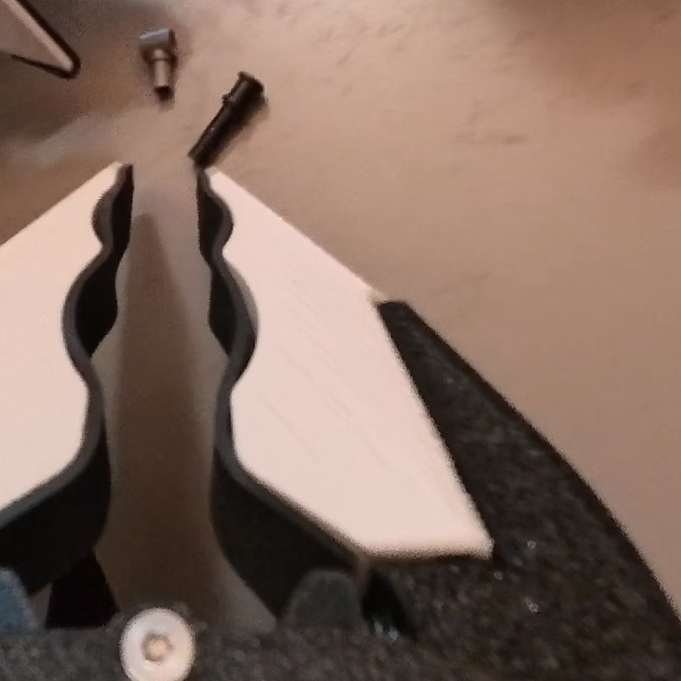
The depth at the spot at pixel (x=558, y=442) is 14.2 centimeters.
The depth at the black pin at (x=227, y=115) is 14.5 centimeters.
The depth at the grey peg at (x=158, y=57) is 14.8 centimeters.
The depth at the spot at pixel (x=528, y=494) is 7.9 centimeters.
The depth at the spot at pixel (x=116, y=247) is 12.4 centimeters.
The depth at the spot at pixel (x=314, y=21) is 15.0 centimeters.
Between the spot at pixel (x=615, y=476) and the spot at pixel (x=169, y=645), the more distant from the lens is the spot at pixel (x=615, y=476).
